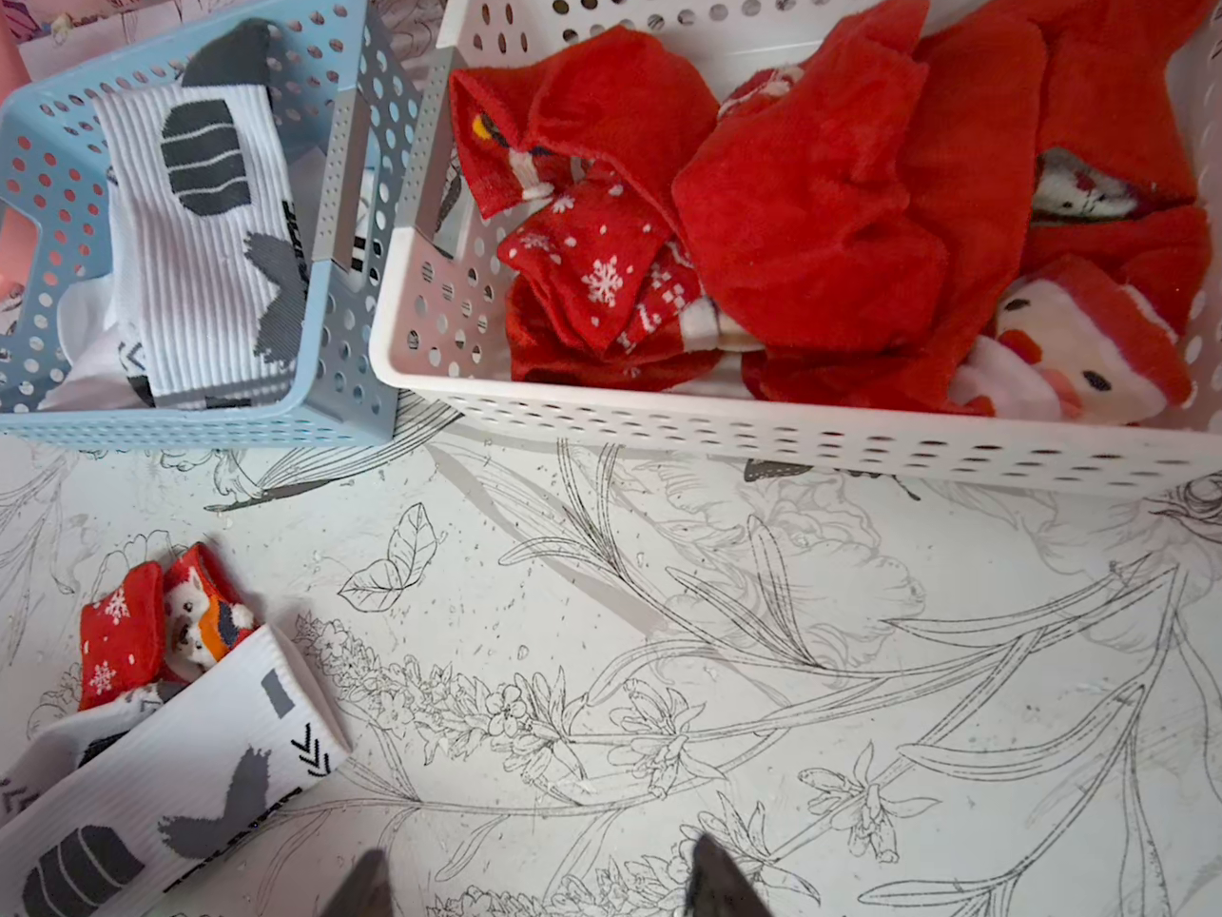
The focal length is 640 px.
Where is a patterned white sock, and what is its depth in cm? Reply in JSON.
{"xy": [158, 812], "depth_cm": 33.5}
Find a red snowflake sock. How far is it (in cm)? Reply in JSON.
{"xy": [124, 633], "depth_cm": 37.1}
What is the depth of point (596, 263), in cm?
27.5
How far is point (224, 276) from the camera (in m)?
0.332
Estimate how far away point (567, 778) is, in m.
0.286
